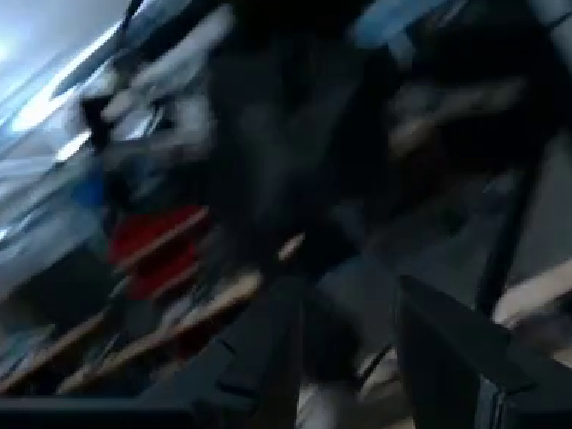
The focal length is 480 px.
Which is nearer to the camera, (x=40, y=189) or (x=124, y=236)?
(x=124, y=236)

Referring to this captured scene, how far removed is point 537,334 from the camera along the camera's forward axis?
0.511 meters

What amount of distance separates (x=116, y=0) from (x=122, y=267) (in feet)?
6.388

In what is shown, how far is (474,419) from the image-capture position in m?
0.066

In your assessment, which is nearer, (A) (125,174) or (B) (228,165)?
(B) (228,165)

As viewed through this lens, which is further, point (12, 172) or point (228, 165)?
point (12, 172)

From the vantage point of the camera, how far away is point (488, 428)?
0.205 feet

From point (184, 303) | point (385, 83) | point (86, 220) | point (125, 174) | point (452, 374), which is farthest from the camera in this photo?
point (86, 220)

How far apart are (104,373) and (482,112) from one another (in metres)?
3.076

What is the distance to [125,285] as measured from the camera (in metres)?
3.724

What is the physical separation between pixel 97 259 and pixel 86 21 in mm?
1782

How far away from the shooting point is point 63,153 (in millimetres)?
4039

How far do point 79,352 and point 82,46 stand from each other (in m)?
2.184

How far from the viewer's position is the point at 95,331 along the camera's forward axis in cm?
334.4

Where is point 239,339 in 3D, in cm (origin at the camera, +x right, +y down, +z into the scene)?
(-0.7, 1.9, 7.4)

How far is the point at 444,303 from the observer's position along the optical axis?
0.285 ft

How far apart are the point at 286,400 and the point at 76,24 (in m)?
3.860

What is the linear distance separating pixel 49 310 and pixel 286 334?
4.465 meters

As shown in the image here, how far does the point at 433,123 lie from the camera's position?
18.9 centimetres

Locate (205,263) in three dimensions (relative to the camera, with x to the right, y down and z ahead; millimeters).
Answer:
(-545, 333, 3295)

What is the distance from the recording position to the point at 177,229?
3503mm

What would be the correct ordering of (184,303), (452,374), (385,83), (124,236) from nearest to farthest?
(452,374) < (385,83) < (184,303) < (124,236)

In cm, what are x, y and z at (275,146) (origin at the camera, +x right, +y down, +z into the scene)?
(-0.3, -2.3, 16.3)
